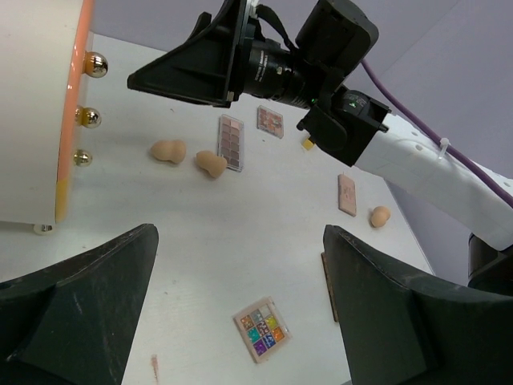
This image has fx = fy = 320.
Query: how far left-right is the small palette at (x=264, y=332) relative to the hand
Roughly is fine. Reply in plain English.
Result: The lateral offset of the small palette at (x=264, y=332) from the gripper fingertips is 3 cm to the right.
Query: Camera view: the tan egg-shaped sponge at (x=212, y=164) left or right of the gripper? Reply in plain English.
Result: Relative to my fingers, the tan egg-shaped sponge at (x=212, y=164) is on my left.
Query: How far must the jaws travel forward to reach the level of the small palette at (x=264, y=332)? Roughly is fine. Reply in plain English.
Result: Along the tool axis, the small palette at (x=264, y=332) sits beyond the tool tip by 6 cm.
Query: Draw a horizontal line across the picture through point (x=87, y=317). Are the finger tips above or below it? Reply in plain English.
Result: The finger tips appear above point (x=87, y=317) in the picture.
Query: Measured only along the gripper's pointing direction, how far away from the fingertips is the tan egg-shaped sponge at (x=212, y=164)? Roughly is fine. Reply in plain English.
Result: Measured along the approach axis, the fingertips are short of the tan egg-shaped sponge at (x=212, y=164) by 31 cm.
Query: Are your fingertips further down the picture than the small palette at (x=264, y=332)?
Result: No.
